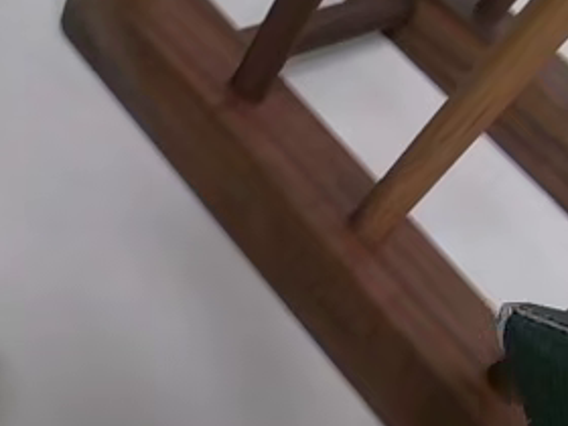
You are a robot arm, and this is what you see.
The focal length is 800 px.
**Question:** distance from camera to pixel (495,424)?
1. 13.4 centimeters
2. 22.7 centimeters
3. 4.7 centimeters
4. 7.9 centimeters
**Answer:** 1.

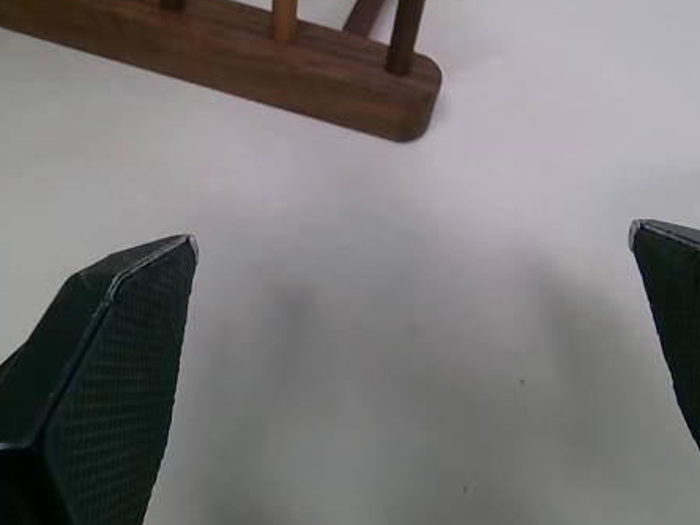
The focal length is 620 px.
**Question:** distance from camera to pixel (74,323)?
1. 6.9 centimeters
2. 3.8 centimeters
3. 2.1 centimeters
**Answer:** 1.

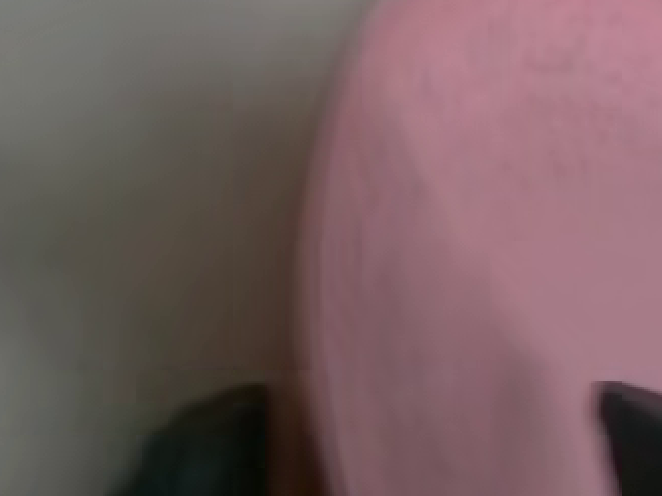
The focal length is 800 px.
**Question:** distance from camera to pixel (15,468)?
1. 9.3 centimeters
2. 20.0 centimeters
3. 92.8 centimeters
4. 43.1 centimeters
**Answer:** 1.

